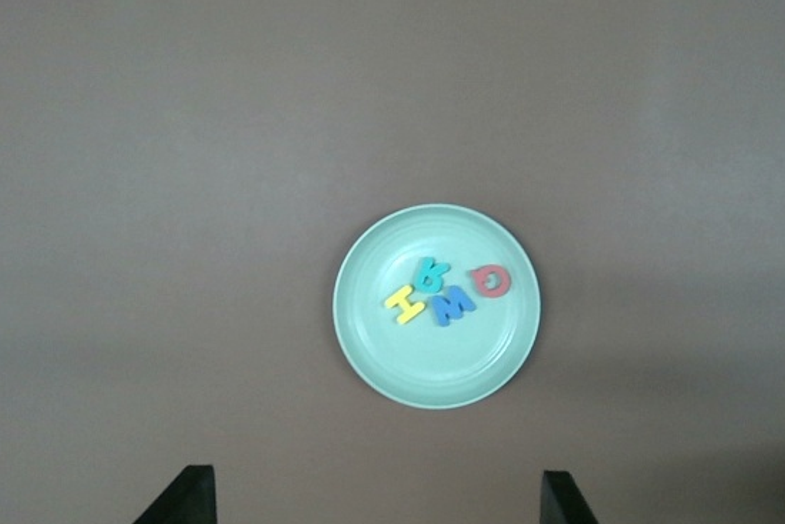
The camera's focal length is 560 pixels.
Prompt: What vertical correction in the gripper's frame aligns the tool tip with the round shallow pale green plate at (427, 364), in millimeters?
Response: down 49

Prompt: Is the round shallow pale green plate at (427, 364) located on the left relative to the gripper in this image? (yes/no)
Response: no

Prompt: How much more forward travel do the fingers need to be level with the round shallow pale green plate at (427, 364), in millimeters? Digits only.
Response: 392

